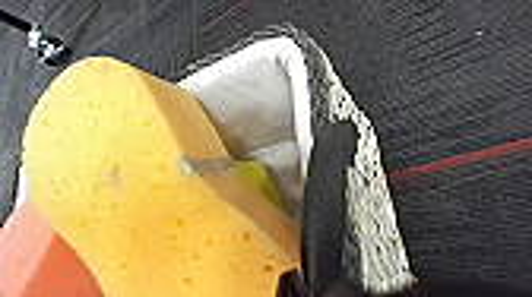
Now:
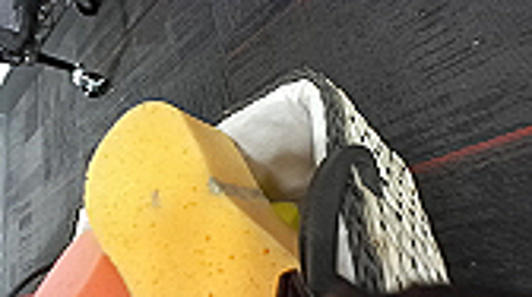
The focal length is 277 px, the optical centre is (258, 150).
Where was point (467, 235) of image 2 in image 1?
[445, 263]
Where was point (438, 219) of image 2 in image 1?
[412, 239]
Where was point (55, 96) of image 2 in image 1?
[15, 63]
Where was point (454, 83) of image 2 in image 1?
[449, 79]
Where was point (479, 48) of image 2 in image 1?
[482, 41]
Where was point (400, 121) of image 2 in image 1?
[381, 119]
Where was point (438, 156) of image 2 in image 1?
[420, 164]
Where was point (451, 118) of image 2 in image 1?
[440, 120]
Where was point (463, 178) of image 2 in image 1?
[448, 193]
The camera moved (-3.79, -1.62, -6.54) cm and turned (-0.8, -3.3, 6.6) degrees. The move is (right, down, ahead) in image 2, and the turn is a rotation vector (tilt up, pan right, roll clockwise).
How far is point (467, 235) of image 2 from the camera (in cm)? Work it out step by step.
Same point in image 1: (445, 263)
Lens distortion: small
With the camera's turn undone = (445, 263) rotated by (0.8, 3.3, -6.6) degrees = (480, 239)
Disparity in x = 480 − 467 = 13 px
Pixels from centre = 480 − 258 = 222 px
Depth = (focal length × move right − pixels from centre × move ahead) / disparity = (277 × (-3.79) − 222 × (-6.54)) / 13 = (-1049.83 − (-1451.88)) / 13 = 402.05 / 13 = 30.9 cm
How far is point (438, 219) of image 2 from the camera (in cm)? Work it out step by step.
Same point in image 1: (412, 239)
Lens distortion: small
With the camera's turn undone = (412, 239) rotated by (0.8, 3.3, -6.6) degrees = (442, 218)
Disparity in x = 442 − 438 = 4 px, too small to triangulate
Depth by eye ≈ 31.7 cm
